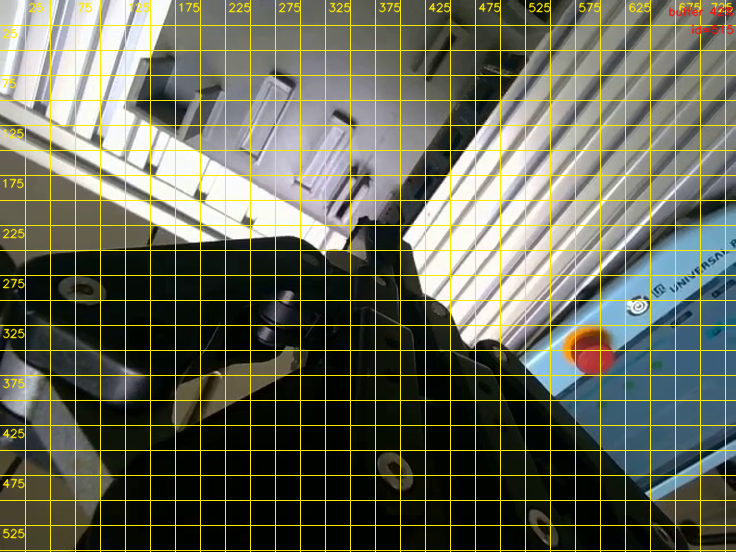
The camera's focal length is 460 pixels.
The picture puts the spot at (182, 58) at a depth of 29.2 centimeters.
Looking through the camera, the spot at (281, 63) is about 29.3 centimeters away.
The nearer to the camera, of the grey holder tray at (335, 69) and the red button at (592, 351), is the grey holder tray.
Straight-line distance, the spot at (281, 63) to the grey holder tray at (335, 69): 3.5 centimeters.
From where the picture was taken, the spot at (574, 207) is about 34.2 centimeters away.
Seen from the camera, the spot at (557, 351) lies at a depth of 36.3 centimeters.
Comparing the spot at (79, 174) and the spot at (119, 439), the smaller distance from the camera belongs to the spot at (119, 439).
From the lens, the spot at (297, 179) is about 32.2 centimeters away.
